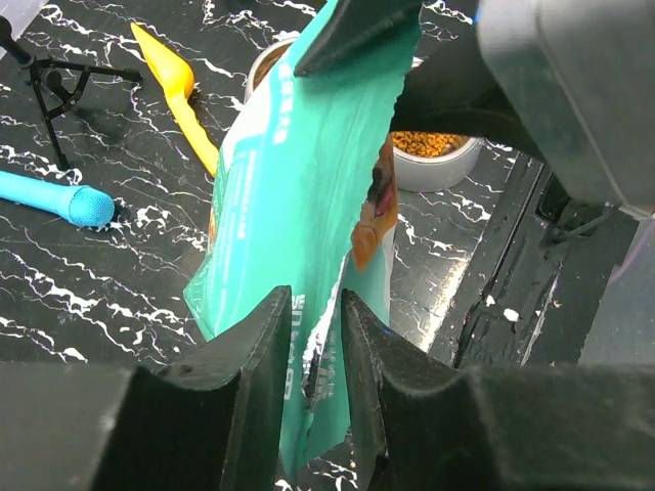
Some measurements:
foreground pick, pixel (432, 344) vs pixel (243, 180): pixel (243, 180)
camera range to pixel (203, 85): 54.7 centimeters
farthest of pixel (127, 30) and pixel (210, 356): pixel (127, 30)
pixel (297, 42) distance to camera: 19.1 centimeters
pixel (451, 317) depth (from camera): 47.0 centimeters
